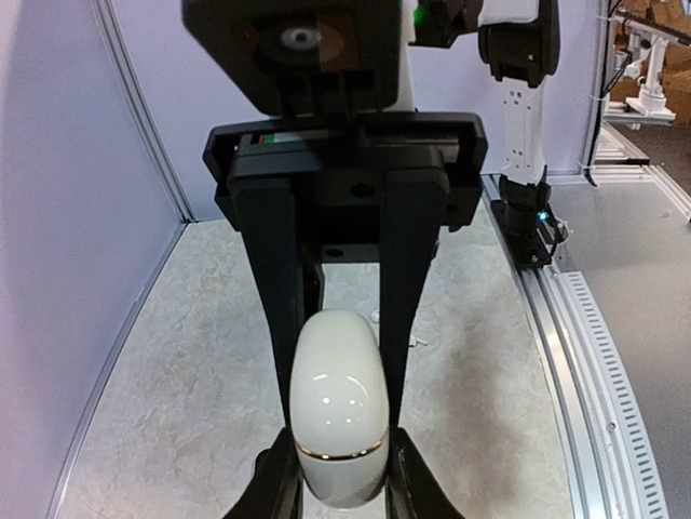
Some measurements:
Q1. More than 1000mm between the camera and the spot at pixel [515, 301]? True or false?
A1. False.

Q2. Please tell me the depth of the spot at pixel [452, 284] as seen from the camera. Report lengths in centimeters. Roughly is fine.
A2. Approx. 58cm.

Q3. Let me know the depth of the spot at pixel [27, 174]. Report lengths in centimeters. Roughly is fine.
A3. Approx. 43cm.

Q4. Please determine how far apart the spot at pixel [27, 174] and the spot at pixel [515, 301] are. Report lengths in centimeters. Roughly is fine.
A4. Approx. 81cm.

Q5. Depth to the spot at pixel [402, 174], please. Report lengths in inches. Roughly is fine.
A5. Approx. 4in.

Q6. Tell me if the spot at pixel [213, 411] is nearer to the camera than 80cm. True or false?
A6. True.

